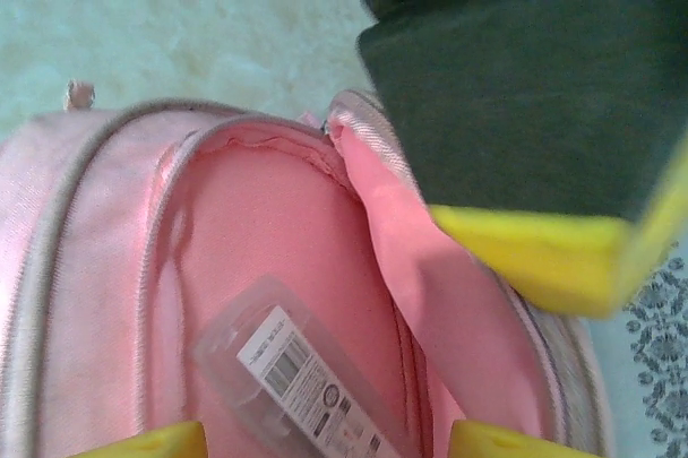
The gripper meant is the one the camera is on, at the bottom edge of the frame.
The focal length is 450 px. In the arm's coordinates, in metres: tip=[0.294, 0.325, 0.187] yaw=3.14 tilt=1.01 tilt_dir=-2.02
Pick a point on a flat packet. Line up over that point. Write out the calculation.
Flat packet: at (316, 420)
Going straight down, the gripper lands at: (217, 454)
Gap right in the picture ~ 0.036 m
Gap up in the picture ~ 0.013 m
Picture right, in the arm's axes = (cos(yaw), sin(yaw)) = (cos(3.14), sin(3.14)) = (-1.000, 0.002)
Picture up, in the arm's axes = (-sin(yaw), cos(yaw)) = (-0.002, -1.000)
Move = gap right * picture right + gap up * picture up = 0.036 * (-1.000, 0.002) + 0.013 * (-0.002, -1.000) = (-0.036, -0.013) m
New position = tip + move = (0.294, 0.325) + (-0.036, -0.013) = (0.258, 0.312) m
Distance to move = sqrt((-0.036)**2 + (-0.013)**2) = 0.038 m
Lined up already (within 0.02 m)? 0.038 >= 0.02, so no
